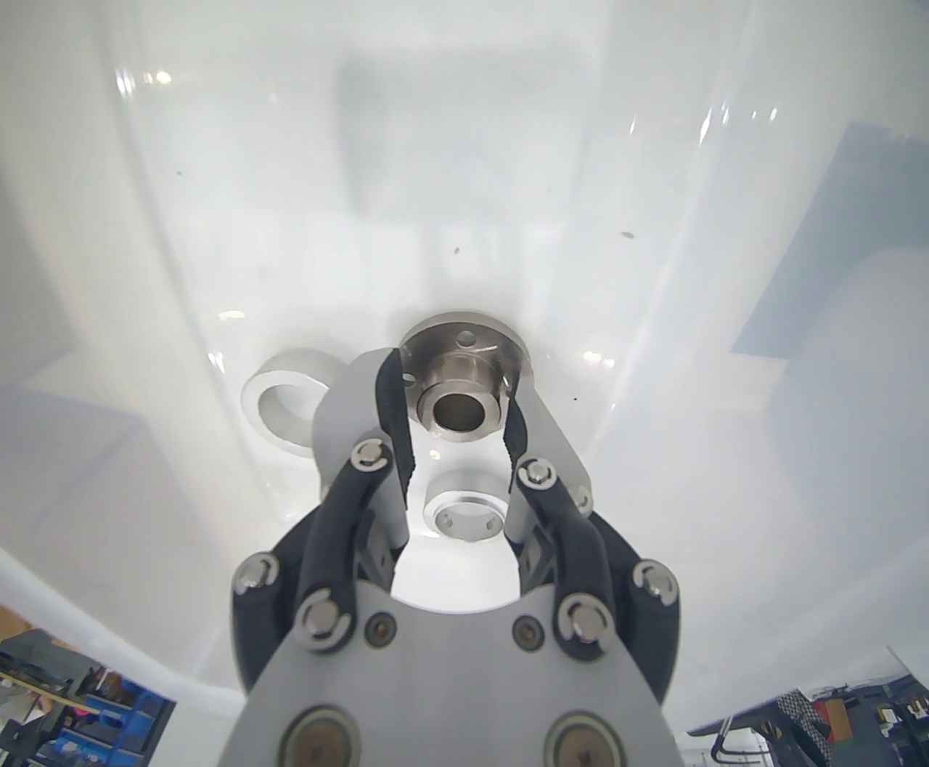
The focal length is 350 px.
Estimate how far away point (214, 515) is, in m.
0.230
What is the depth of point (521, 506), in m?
0.085
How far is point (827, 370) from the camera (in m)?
0.166
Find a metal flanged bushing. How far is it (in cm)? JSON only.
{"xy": [462, 363], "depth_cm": 12.7}
